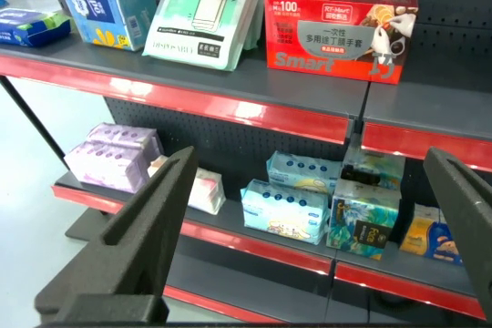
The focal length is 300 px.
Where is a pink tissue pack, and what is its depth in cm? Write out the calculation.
Location: (107, 165)
Endpoints: (104, 185), (109, 145)
Span in pixels = √((109 - 104)² + (185 - 145)²) = 40 px
Actual span ≈ 11.1 cm
Distance = focal length × actual span / span in pixels = 300 × 11.1 / 40 = 83.2 cm
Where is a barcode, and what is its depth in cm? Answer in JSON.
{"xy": [133, 24], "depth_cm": 55.9}
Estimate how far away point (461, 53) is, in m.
0.601
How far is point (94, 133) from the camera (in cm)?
85.2
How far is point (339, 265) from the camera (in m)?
0.717
